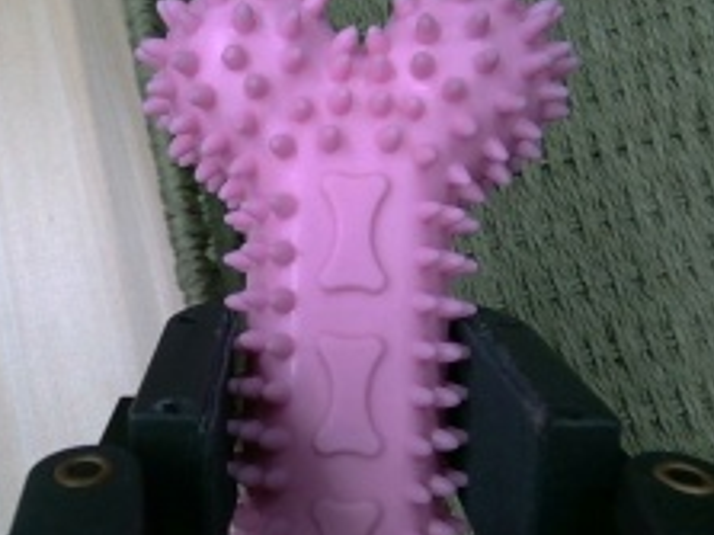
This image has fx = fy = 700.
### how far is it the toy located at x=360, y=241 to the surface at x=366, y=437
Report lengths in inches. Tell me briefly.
About 0.8 inches apart.

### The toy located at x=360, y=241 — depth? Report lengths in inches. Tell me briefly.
Roughly 3.0 inches from the viewpoint.

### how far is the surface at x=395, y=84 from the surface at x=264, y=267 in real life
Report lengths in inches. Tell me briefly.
Estimated: 1.0 inches.

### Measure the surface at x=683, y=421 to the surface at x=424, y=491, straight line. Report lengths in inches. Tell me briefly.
Approximately 8.9 inches.

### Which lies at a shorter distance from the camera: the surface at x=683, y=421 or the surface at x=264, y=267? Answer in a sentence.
It's the surface at x=264, y=267.

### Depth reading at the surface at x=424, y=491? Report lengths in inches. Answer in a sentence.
Its depth is about 2.9 inches.

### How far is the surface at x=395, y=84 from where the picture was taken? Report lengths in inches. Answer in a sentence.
The surface at x=395, y=84 sits about 3.1 inches away.

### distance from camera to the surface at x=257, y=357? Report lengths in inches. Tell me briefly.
Roughly 3.0 inches.

